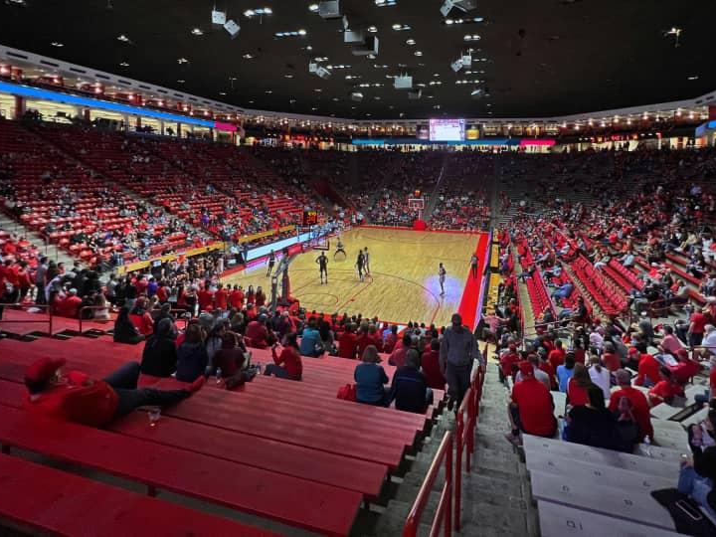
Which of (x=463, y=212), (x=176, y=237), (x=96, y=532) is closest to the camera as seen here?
(x=96, y=532)

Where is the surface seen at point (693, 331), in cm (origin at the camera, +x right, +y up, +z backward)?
(650, -123, -941)

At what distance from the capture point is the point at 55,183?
2059 cm

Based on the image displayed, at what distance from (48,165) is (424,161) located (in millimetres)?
35693

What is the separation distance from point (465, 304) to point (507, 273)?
3471mm

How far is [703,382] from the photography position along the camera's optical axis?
7.91 meters

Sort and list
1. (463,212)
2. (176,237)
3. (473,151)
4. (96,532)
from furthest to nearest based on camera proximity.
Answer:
(473,151) > (463,212) > (176,237) > (96,532)

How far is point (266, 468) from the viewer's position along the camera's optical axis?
285 cm

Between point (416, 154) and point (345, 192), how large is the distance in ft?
32.7

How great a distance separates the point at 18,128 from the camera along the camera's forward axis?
23397 mm

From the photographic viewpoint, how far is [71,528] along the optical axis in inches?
77.6

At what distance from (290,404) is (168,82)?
28621 mm

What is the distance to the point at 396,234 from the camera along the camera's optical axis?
36.1 metres

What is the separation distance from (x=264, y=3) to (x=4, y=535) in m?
15.0

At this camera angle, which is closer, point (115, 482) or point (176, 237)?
point (115, 482)

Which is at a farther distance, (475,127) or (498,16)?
(475,127)

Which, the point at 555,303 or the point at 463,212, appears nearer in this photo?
the point at 555,303

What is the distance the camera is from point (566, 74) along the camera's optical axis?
23457mm

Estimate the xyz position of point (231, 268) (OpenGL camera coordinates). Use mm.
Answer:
(-5864, 21, -21586)

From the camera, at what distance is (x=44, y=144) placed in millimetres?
23280

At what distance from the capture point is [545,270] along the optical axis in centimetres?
1919

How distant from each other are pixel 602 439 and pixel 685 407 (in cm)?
305

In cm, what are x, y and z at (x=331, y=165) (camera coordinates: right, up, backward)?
(-281, 1082, -4959)
